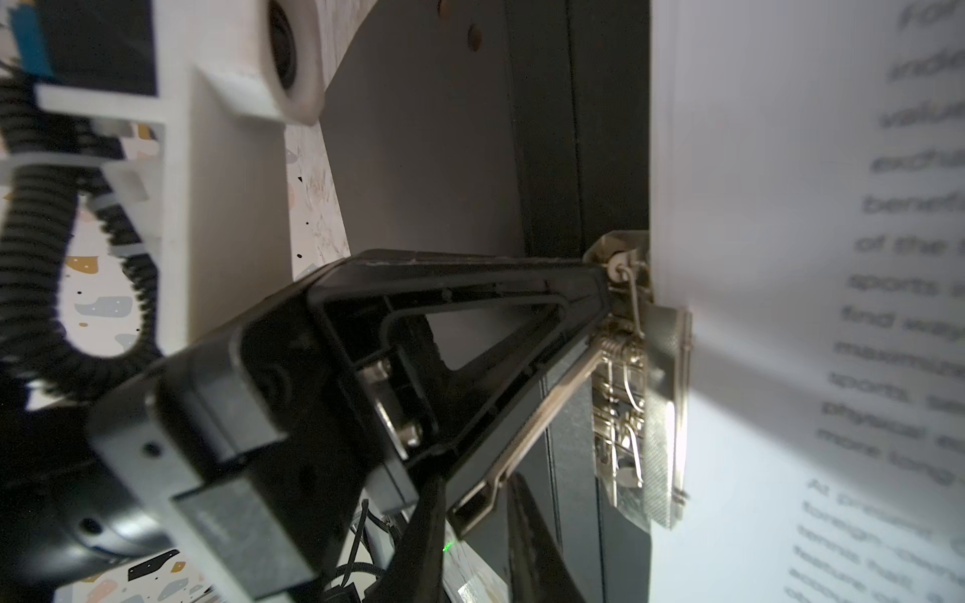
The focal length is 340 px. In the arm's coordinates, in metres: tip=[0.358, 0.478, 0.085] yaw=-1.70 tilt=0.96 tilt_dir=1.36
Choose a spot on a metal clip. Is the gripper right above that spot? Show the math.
Metal clip: pixel (657, 417)
Going straight down, the gripper lands at: (472, 490)
Error right in the picture ≈ 0.022 m
Error up in the picture ≈ 0.012 m
Picture right, in the arm's axes = (cos(yaw), sin(yaw)) = (cos(-1.70), sin(-1.70)) = (-0.129, -0.992)
Picture up, in the arm's axes = (-sin(yaw), cos(yaw)) = (0.992, -0.129)
Move = error right · picture right + error up · picture up = 0.022 · (-0.129, -0.992) + 0.012 · (0.992, -0.129) = (0.009, -0.023) m
Goal = tip + move = (0.358, 0.478) + (0.009, -0.023) = (0.367, 0.455) m
Length of the move = √(0.009² + (-0.023)²) = 0.025 m
Lined up (within 0.02 m)? 0.025 ≥ 0.02, so no
